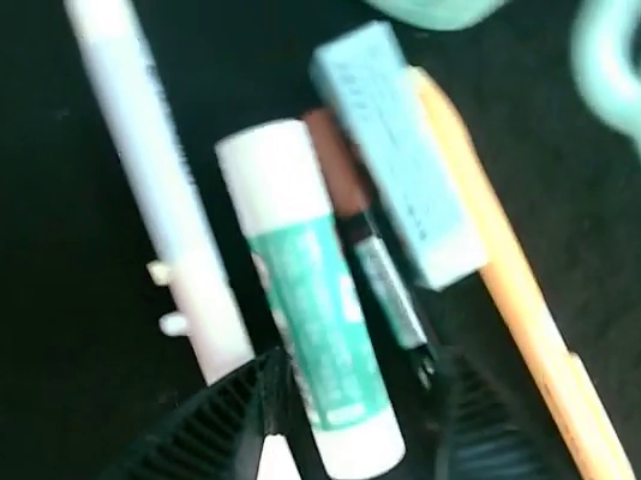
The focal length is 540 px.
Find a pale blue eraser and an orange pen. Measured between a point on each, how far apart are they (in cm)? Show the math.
Pale blue eraser: pixel (402, 155), depth ≈ 13.9 cm
Orange pen: pixel (527, 347), depth ≈ 15.5 cm
Difference across the image ≈ 6.4 cm
Depth difference = 15.5 - 13.9 = 1.6 cm
Straight-line distance = sqrt(difference across the image^2 + depth difference^2) = sqrt(6.4^2 + 1.6^2) = 6.6 cm
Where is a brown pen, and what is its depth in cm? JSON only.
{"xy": [342, 180], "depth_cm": 14.4}
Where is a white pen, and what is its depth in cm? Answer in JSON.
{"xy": [156, 180], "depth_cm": 13.6}
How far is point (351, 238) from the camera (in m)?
0.147
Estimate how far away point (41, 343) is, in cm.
14.1
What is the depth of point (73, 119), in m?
0.140
